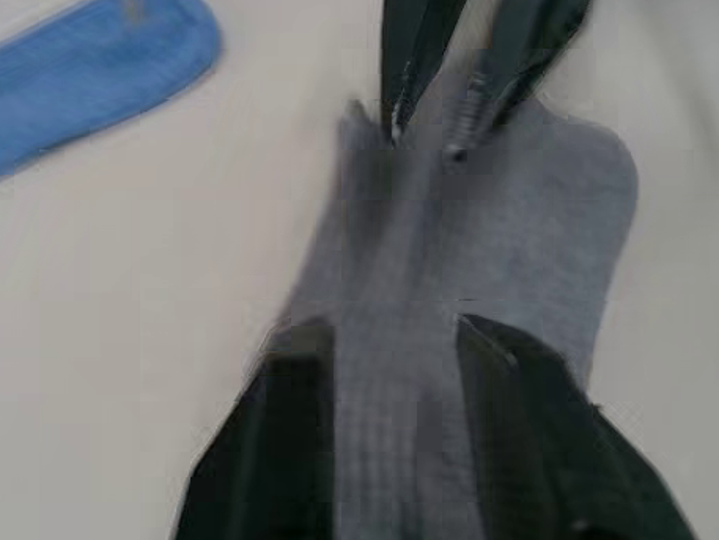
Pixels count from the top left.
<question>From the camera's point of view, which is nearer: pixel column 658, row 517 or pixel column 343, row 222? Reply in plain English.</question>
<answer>Pixel column 658, row 517.</answer>
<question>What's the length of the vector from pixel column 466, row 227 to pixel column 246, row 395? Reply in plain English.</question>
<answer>Close to 107 mm.</answer>
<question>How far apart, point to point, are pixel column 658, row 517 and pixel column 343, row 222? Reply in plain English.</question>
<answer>Close to 127 mm.</answer>
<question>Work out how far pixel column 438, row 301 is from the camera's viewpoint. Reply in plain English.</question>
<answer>Pixel column 438, row 301 sits about 155 mm away.</answer>
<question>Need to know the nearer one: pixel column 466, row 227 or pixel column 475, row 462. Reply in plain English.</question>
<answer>Pixel column 475, row 462 is the nearer one.</answer>
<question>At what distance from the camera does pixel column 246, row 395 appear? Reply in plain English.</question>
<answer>The camera is 75 mm from pixel column 246, row 395.</answer>
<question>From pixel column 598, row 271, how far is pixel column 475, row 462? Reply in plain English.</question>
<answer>Roughly 90 mm.</answer>
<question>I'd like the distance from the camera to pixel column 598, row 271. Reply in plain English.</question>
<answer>I'd say 162 mm.</answer>
